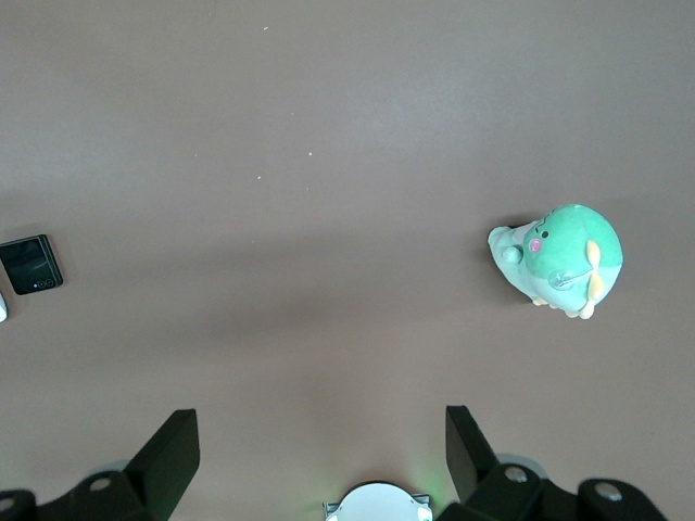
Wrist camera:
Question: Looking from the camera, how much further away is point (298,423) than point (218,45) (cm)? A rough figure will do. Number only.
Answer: 13

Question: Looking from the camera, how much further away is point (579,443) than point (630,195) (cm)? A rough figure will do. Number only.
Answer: 9

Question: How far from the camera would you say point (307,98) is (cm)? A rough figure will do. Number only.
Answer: 59

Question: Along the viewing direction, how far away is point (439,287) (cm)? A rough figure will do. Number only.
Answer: 64

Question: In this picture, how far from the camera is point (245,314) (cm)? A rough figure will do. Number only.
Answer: 66

